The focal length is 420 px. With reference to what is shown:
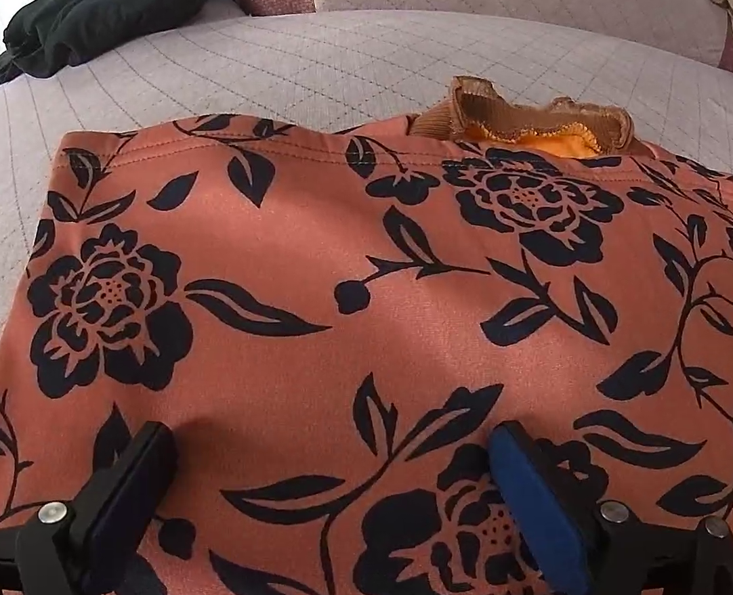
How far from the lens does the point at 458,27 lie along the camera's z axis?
0.33 metres

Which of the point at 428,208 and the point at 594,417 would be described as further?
the point at 428,208

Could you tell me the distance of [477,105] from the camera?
0.20m

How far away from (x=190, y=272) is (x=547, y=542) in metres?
0.13

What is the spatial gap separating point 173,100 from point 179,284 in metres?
0.21

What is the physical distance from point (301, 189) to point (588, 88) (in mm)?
264

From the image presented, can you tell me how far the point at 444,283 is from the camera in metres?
0.13

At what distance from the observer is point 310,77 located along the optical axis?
0.26m

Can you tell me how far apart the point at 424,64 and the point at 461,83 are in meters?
0.10

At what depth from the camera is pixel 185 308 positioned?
0.413 feet

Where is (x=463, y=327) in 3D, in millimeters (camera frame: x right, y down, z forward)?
(28, 9, 119)

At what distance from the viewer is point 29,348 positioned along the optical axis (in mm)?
114

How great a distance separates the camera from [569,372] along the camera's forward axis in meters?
0.11

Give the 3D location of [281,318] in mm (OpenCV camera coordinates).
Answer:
(-25, 6, 123)

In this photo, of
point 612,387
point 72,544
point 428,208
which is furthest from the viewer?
point 428,208

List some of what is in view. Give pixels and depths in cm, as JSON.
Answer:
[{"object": "quilted sofa seat", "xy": [328, 49], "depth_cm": 29.7}, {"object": "orange floral garment", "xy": [396, 320], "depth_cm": 12.1}]

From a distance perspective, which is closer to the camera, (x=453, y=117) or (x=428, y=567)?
(x=428, y=567)

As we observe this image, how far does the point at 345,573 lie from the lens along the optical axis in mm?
83
